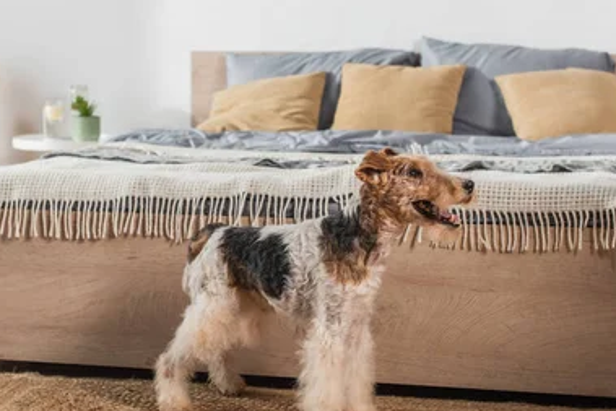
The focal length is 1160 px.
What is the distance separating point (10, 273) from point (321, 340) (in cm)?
95

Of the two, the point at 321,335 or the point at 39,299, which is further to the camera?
the point at 39,299

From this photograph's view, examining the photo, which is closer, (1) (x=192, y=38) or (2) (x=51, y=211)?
(2) (x=51, y=211)

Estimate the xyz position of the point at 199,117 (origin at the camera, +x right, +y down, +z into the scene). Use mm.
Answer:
(-467, -376, 4943)

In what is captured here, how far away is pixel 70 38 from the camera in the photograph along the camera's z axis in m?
5.10

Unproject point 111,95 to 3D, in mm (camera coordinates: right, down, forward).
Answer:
(-872, -490, 5101)

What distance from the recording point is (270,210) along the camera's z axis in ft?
9.17

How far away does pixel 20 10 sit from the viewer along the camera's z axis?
16.8 ft

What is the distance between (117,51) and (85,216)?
2.35 metres

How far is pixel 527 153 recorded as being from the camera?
361cm

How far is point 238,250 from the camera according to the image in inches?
97.9

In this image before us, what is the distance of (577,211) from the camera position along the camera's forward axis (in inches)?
105

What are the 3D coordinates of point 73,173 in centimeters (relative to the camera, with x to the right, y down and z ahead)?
(-60, -8, 296)

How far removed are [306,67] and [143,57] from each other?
2.77 ft

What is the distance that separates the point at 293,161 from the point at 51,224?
28.8 inches

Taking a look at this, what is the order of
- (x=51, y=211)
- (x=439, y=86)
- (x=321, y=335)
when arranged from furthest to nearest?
(x=439, y=86)
(x=51, y=211)
(x=321, y=335)

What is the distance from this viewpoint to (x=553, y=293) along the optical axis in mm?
2671

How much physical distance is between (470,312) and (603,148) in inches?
47.2

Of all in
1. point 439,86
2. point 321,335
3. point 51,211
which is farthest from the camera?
point 439,86

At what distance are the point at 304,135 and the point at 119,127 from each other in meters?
1.47

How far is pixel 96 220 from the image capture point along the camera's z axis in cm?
286

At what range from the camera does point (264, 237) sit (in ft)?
8.12

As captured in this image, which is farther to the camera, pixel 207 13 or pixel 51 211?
pixel 207 13
